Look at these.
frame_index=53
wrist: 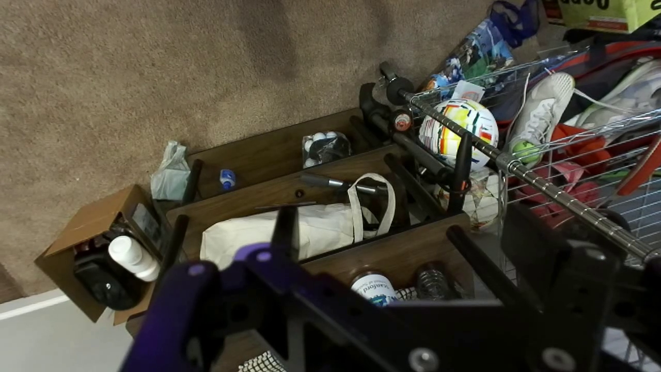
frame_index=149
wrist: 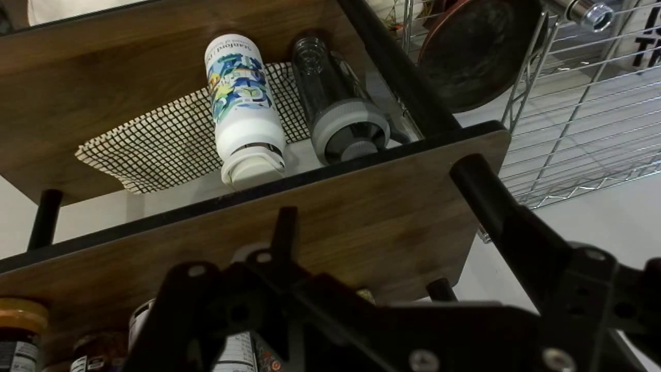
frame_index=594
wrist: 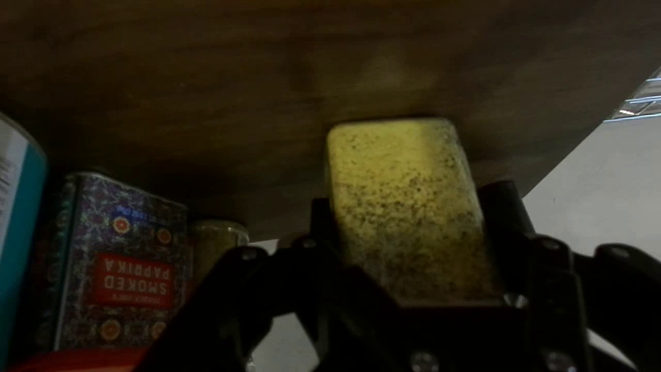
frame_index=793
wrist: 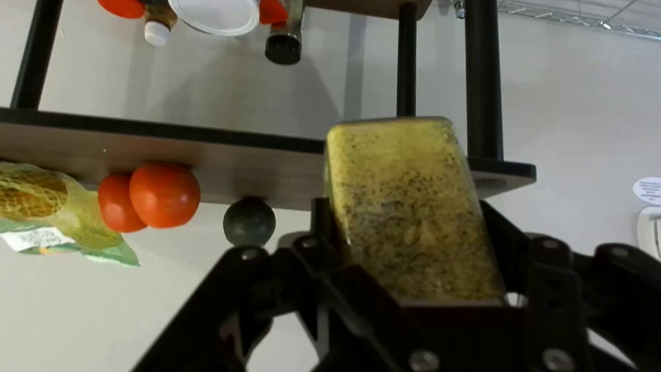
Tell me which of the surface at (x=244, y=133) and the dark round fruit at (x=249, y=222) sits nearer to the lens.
The surface at (x=244, y=133).

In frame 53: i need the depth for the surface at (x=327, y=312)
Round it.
0.08 metres.

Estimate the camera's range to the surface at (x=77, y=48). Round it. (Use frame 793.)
0.67 metres.

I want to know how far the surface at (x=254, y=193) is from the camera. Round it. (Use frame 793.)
0.46 metres.

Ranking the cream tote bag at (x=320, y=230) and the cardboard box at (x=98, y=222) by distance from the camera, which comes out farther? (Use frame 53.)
The cardboard box.

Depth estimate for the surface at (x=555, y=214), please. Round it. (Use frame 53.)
0.80 metres.

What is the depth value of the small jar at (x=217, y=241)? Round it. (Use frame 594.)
0.23 metres.

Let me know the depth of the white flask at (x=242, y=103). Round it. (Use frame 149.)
0.42 metres.

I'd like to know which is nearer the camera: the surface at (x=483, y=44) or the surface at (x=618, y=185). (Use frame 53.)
The surface at (x=618, y=185).

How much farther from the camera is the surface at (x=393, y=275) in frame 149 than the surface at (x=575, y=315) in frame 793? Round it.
0.34 metres.

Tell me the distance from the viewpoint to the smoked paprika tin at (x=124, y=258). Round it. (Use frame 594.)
0.17 metres.

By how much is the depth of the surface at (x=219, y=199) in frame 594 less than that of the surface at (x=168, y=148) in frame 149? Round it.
0.42 metres.

